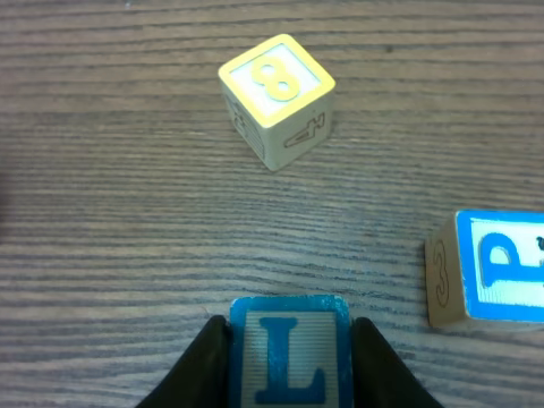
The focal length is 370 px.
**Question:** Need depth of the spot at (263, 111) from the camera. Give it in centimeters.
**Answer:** 11.8 cm

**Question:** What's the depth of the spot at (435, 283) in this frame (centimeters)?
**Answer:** 11.1 cm

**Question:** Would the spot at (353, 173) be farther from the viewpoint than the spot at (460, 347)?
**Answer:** yes

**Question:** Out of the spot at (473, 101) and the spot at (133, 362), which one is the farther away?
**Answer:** the spot at (473, 101)

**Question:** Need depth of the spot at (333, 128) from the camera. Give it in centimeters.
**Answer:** 15.0 cm

